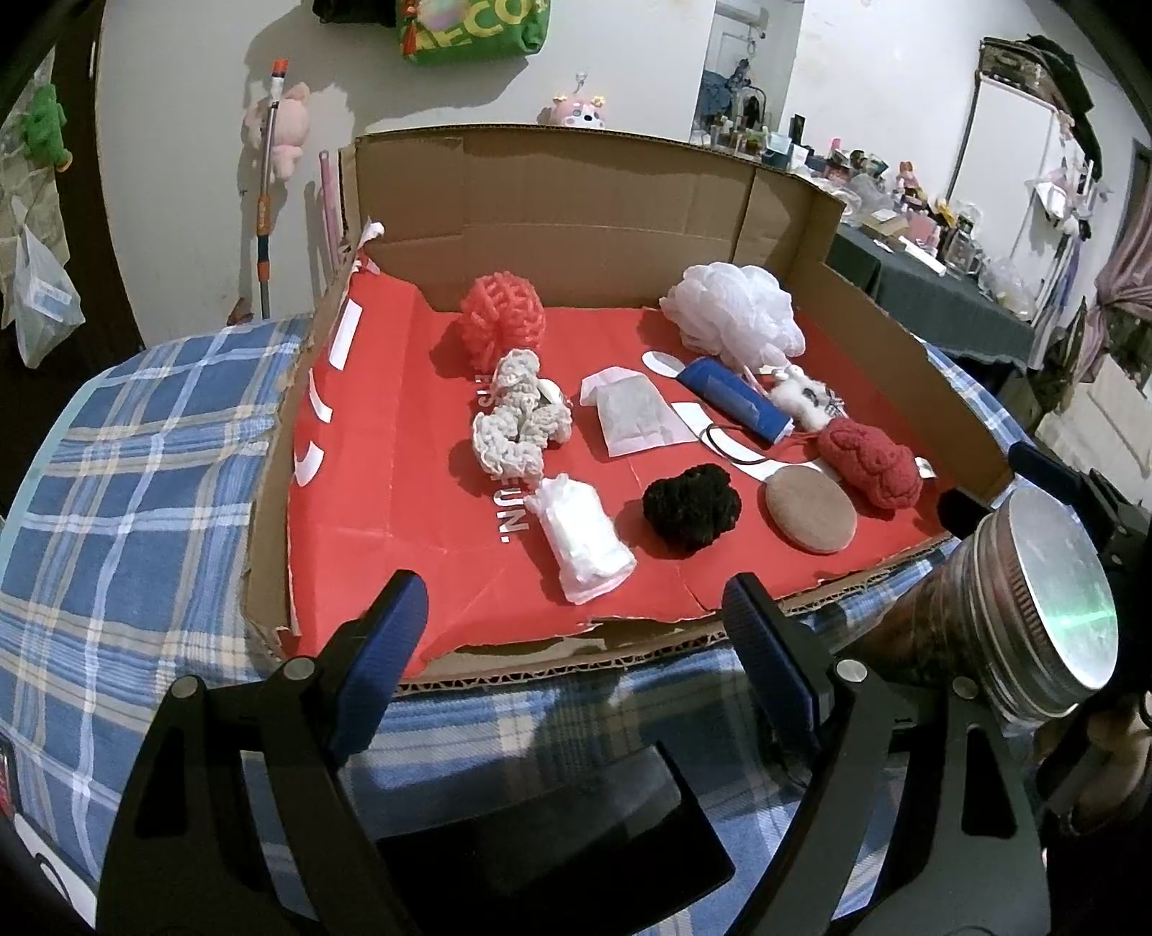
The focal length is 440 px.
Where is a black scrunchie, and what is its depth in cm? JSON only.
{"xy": [690, 508], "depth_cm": 17.2}
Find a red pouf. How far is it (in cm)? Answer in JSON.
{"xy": [882, 469], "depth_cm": 20.6}
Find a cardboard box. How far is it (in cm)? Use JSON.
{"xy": [597, 216], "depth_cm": 27.9}
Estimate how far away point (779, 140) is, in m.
0.888
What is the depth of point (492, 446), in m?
0.186
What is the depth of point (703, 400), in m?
0.266
